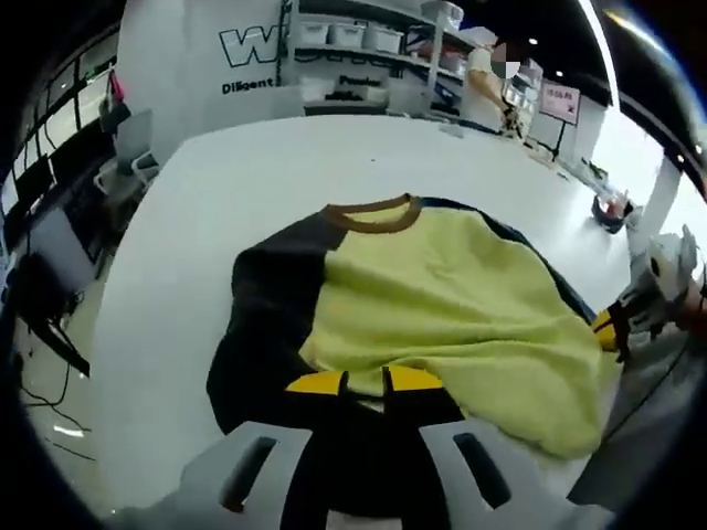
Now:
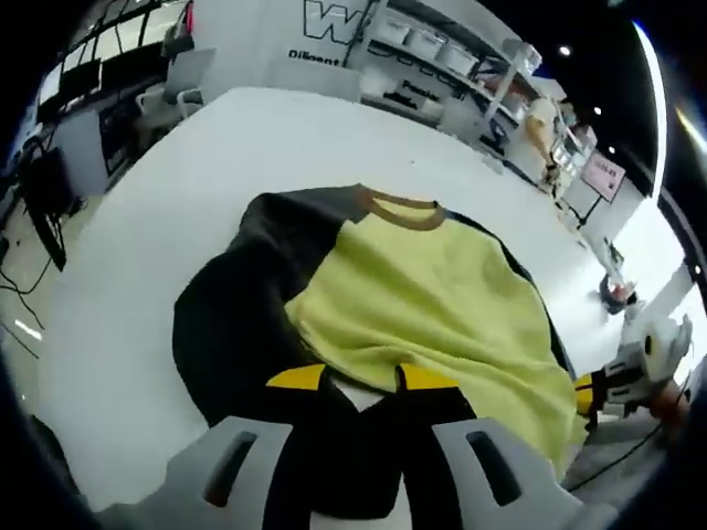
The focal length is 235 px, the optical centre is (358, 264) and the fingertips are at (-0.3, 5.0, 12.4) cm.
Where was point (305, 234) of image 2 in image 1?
[293, 280]
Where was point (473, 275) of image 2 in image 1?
[464, 258]
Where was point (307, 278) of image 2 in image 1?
[310, 320]
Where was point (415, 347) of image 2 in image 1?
[426, 349]
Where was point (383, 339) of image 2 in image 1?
[396, 353]
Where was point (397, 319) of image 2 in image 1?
[403, 329]
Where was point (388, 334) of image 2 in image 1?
[398, 346]
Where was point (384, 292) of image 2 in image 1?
[384, 306]
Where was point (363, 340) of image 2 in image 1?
[377, 359]
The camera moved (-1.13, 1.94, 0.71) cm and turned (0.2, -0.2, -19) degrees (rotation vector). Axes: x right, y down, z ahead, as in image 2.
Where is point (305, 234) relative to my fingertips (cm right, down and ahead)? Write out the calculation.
Same point in image 1: (293, 280)
Lens distortion: small
Corrected for the turn = (293, 280) rotated by (-0.2, 0.2, 19) degrees = (292, 259)
Parallax in y = 259 - 234 = 25 px
Pixels from centre = 259 - 264 = -5 px
Depth = (focal length * move down - pixels from centre * move ahead) / parallax = (235 * 1.94 - (-5) * 0.71) / 25 = (455.9 - (-3.55)) / 25 = 459.45 / 25 = 18.4 cm
Right of the camera = (x - centre x) * depth / focal length = (305 - 358) * 18.4 / 235 = -4.1 cm
Down from the camera = (y - centre y) * depth / focal length = (234 - 264) * 18.4 / 235 = -2.3 cm
From the fingertips = (right, down, depth) - fingertips = (-4.1, -2.3, 18.4) - (-0.3, 5.0, 12.4) = (-3.8, -7.3, 6.0) cm
Would the fingertips close on that exact spot? no
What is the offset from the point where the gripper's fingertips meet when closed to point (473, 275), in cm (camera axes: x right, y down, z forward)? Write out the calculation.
Same point in image 1: (464, 258)
Lens distortion: small
Corrected for the turn = (464, 258) rotated by (-0.2, 0.2, 19) degrees = (461, 294)
Parallax in y = 294 - 275 = 19 px
Pixels from centre = 294 - 264 = 30 px
Depth = (focal length * move down - pixels from centre * move ahead) / parallax = (235 * 1.94 - 30 * 0.71) / 19 = (455.9 - 21.3) / 19 = 434.6 / 19 = 22.9 cm
Right of the camera ~ 12.3 cm
Down from the camera ~ 1.2 cm
From the fingertips = (right, down, depth) - fingertips = (12.3, 1.2, 22.9) - (-0.3, 5.0, 12.4) = (12.6, -3.8, 10.5) cm
Would the fingertips close on that exact spot? no
